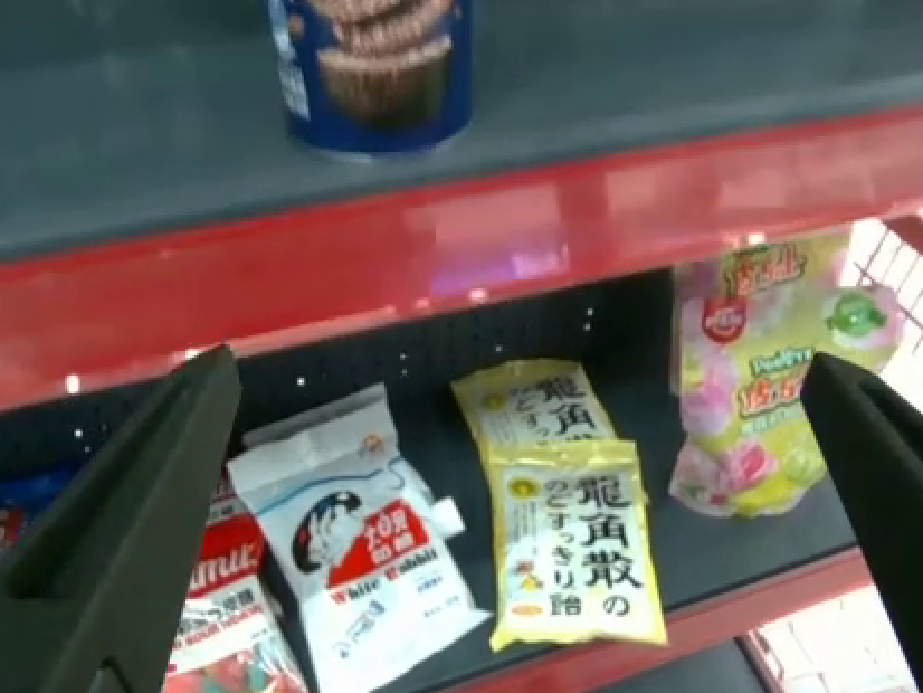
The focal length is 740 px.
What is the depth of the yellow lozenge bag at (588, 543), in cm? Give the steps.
Real span ~ 12.3 cm
Edge pixels: (495, 547), (649, 541)
Span in the image = sqrt((649 - 495)**2 + (547 - 541)**2) = 154 px
Distance = focal length * real span / span in the image = 740 * 12.3 / 154 = 59.1 cm
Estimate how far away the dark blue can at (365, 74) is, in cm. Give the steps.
Real span ~ 5.9 cm
Edge pixels: (280, 74), (470, 74)
Span in the image = 470 - 280 = 190 px
Distance = focal length * real span / span in the image = 740 * 5.9 / 190 = 23.0 cm
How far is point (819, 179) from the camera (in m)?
0.270
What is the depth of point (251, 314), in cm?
22.4
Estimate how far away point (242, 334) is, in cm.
22.5
